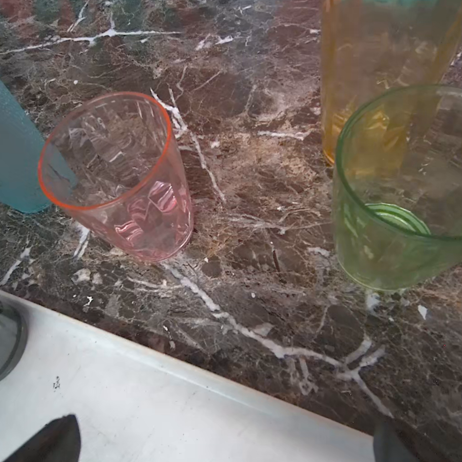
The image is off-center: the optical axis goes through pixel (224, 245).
Estimate the tall amber tumbler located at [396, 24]'s position minus the fingertip point, component-wise along the camera axes x forward, y left, z up, in centimeters.
(4.9, -8.2, 15.4)

